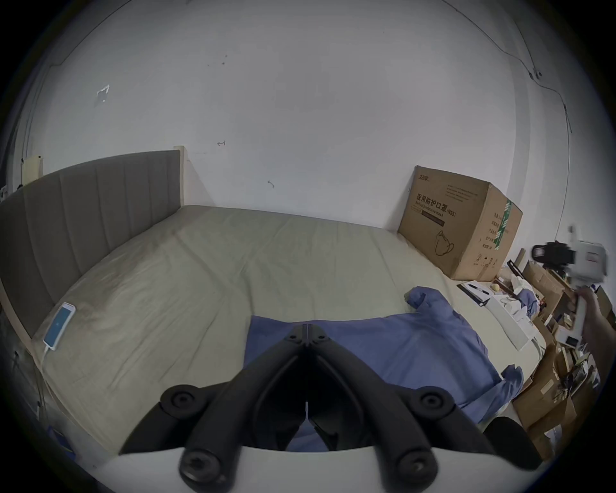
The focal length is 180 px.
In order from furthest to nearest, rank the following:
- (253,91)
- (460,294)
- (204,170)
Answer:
(204,170), (253,91), (460,294)

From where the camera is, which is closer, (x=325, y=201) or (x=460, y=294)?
(x=460, y=294)

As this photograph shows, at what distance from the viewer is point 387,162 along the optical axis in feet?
3.342

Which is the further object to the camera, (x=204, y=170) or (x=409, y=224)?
(x=409, y=224)

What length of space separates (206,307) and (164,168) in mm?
836

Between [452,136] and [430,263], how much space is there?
3.374 ft

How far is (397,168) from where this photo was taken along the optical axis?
1.035 meters

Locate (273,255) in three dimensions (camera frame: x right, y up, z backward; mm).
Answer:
(-120, -27, -625)

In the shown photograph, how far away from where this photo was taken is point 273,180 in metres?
1.022

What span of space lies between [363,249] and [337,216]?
415 millimetres

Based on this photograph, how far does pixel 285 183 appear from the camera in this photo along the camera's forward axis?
103.9 cm

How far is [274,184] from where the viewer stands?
1.034 metres

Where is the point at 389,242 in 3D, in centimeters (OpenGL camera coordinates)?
(45.2, 2.7, -96.0)

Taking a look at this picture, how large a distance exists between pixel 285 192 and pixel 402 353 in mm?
991

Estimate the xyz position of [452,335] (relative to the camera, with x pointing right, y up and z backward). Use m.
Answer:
(0.412, -0.252, -0.374)

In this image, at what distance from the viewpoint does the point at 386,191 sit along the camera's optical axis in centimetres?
110.7

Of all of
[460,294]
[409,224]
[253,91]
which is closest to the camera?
[460,294]

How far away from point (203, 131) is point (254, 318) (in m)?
1.092

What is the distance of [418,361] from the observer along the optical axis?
12.13 inches

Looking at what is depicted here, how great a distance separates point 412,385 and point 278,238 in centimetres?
67.6

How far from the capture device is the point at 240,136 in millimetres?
883

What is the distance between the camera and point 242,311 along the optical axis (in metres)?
0.380

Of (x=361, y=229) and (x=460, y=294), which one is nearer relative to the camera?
(x=460, y=294)
